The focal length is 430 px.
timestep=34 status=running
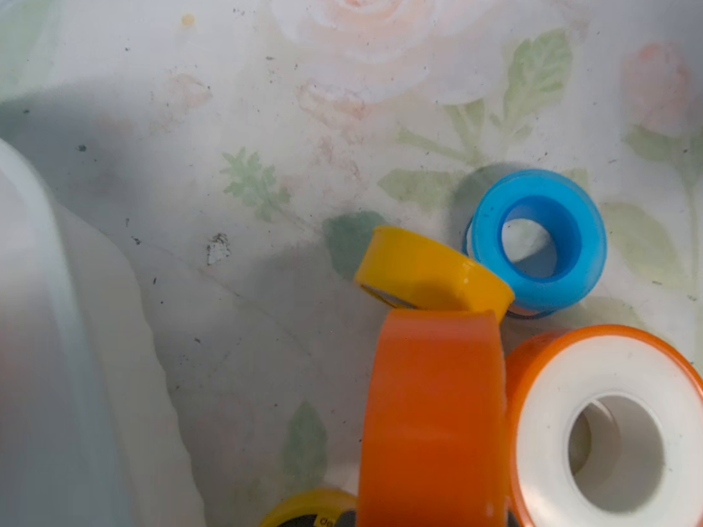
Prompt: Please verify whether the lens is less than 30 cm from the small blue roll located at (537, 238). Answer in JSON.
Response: {"value": true}

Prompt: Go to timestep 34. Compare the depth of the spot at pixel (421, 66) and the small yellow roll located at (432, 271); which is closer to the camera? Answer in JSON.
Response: {"value": "small yellow roll located at (432, 271)"}

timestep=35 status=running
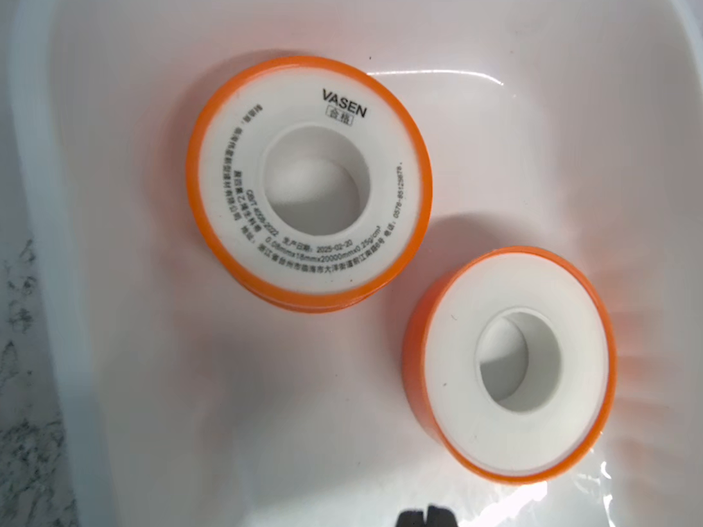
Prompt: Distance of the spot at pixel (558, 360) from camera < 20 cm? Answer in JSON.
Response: {"value": true}

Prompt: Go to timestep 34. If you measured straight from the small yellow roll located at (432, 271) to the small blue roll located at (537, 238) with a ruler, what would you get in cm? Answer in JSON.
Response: {"value_cm": 7.2}

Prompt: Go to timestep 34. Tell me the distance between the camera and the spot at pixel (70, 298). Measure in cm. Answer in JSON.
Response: {"value_cm": 12.6}

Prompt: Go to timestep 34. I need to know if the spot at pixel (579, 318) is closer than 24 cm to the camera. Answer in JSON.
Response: {"value": true}

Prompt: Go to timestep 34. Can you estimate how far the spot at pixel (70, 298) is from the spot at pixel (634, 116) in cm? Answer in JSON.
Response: {"value_cm": 22.7}

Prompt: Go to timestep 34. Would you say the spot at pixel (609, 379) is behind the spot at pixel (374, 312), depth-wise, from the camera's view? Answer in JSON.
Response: {"value": false}

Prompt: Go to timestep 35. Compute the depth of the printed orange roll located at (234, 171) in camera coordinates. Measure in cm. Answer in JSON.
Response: {"value_cm": 12.6}

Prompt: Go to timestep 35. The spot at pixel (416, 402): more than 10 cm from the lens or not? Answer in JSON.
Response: {"value": true}

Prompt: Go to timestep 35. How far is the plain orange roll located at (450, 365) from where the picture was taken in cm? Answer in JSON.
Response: {"value_cm": 12.8}

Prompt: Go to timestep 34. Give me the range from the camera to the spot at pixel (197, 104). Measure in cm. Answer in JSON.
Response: {"value_cm": 20.6}

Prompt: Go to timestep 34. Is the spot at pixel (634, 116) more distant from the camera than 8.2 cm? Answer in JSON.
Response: {"value": true}

